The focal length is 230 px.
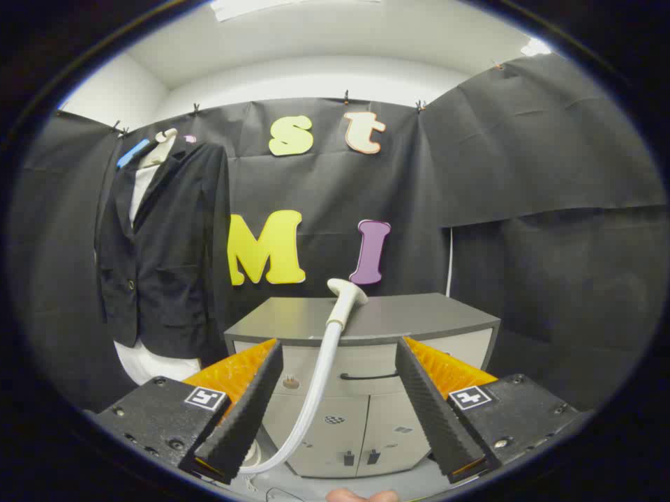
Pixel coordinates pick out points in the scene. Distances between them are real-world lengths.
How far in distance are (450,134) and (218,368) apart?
3.420 ft

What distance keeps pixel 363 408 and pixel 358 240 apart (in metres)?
0.715

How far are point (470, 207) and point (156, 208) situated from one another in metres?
0.968

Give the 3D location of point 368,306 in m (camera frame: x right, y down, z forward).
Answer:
(0.084, 0.162, 0.555)

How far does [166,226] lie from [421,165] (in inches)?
39.55

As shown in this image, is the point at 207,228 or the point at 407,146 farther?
the point at 407,146

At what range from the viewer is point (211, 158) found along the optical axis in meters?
0.474

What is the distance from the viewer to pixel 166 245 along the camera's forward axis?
1.328 ft

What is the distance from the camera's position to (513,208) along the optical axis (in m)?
0.506

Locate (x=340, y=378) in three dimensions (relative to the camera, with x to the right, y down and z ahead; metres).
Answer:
(0.007, 0.271, 0.355)

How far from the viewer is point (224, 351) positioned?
0.446m

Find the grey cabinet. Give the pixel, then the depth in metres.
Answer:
(371, 411), 0.359 metres

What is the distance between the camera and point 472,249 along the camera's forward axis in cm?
75.2

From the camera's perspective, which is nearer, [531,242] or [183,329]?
[183,329]

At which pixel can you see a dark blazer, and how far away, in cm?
[162,259], 39.8 cm

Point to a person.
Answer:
(361,496)

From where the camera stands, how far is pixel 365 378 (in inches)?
13.69

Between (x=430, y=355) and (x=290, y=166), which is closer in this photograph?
(x=430, y=355)

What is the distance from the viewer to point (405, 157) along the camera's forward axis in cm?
91.5

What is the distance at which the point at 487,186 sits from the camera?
1.951 feet
